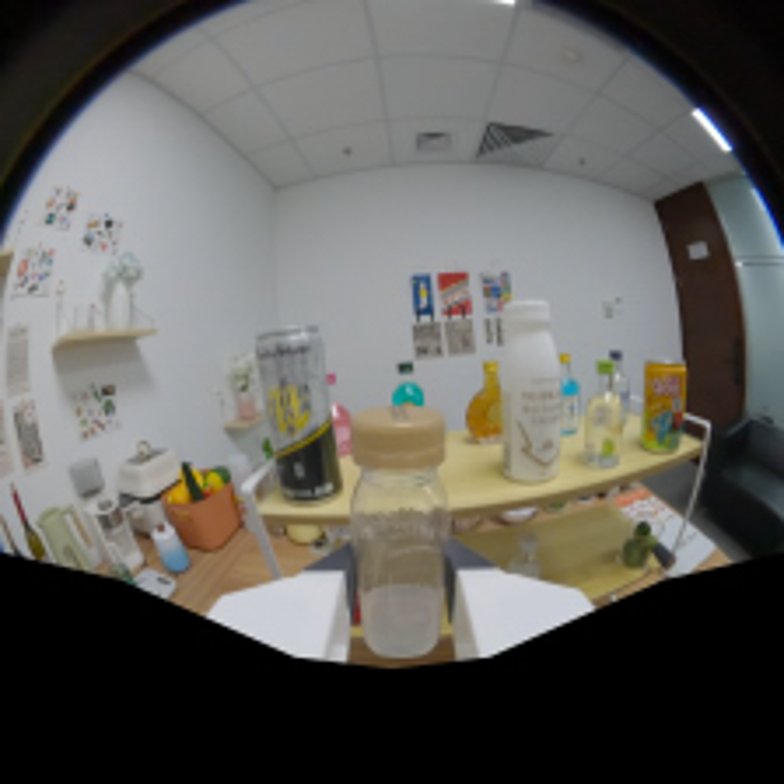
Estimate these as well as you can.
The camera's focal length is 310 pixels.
Can you see the tall black-and-silver can? Format: JSON
Answer:
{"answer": true}
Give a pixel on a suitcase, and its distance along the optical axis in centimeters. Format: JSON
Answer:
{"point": null, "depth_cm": null}
Point to a white plastic bottle. Format: JSON
Answer:
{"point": [530, 393]}
Find a curved pale wooden shelf. Give the pixel, then the depth in centimeters. Format: JSON
Answer:
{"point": [596, 477], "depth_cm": 21.1}
